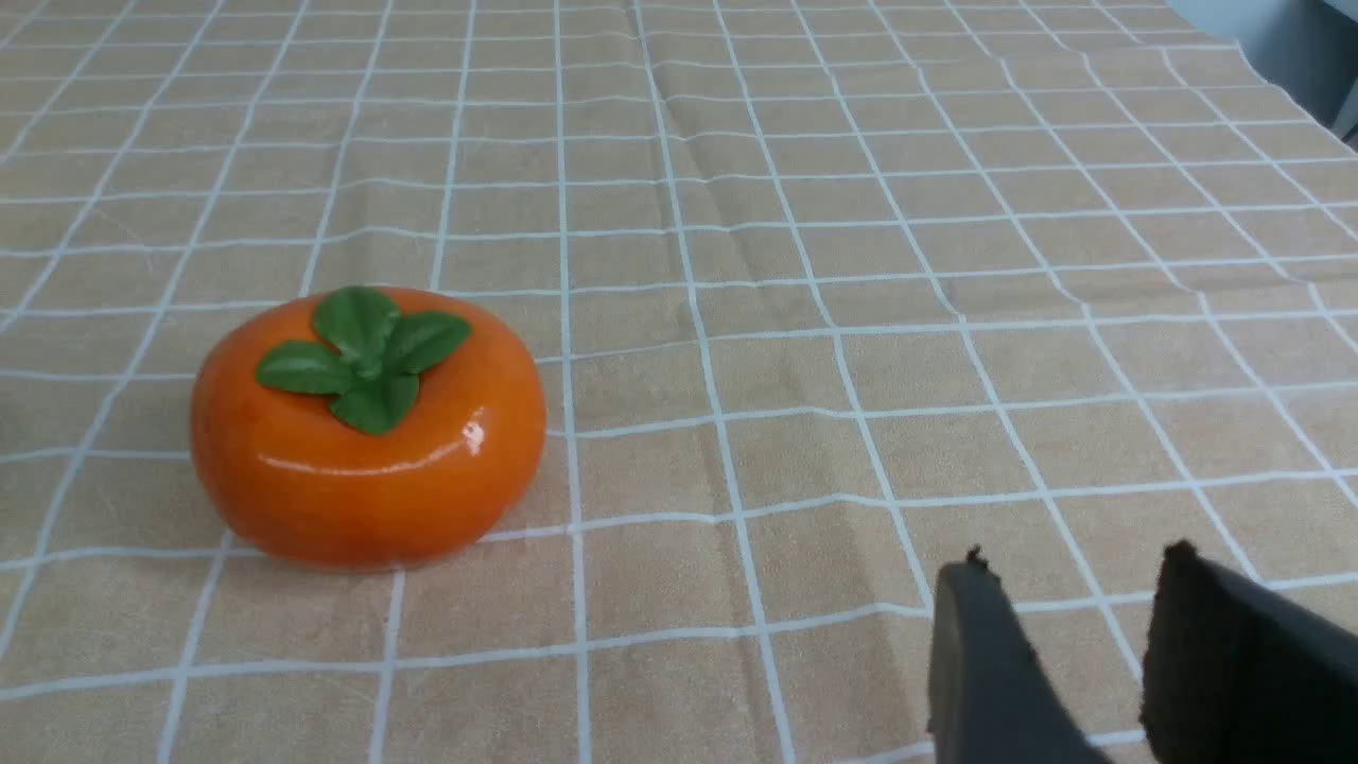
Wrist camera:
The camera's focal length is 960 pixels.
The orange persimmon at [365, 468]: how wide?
I'd put it at 8.5 cm.
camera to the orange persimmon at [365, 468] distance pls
Somewhere near 22.5 cm.
